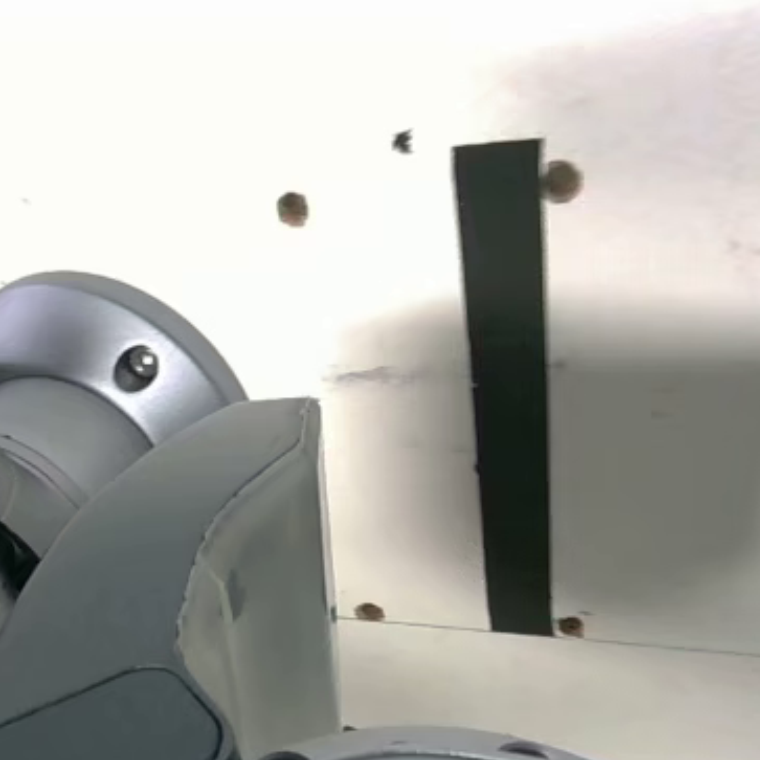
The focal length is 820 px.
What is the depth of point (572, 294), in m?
0.20
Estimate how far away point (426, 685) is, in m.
0.29
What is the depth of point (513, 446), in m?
0.23
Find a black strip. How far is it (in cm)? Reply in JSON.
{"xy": [511, 380], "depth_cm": 21.3}
